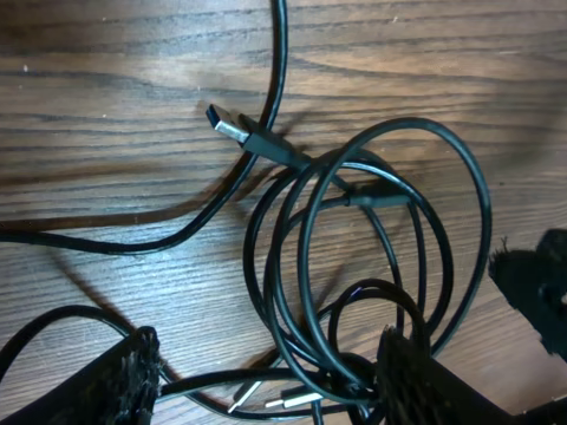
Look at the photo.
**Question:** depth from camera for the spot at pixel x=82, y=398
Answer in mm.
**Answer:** 59 mm

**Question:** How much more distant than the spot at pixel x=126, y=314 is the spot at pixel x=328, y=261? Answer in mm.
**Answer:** 31 mm

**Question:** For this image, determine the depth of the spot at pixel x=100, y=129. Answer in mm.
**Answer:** 135 mm

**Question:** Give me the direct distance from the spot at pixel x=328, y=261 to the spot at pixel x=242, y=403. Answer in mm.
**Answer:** 110 mm

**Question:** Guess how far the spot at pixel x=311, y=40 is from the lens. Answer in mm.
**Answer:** 147 mm

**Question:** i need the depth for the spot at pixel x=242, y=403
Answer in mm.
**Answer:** 239 mm

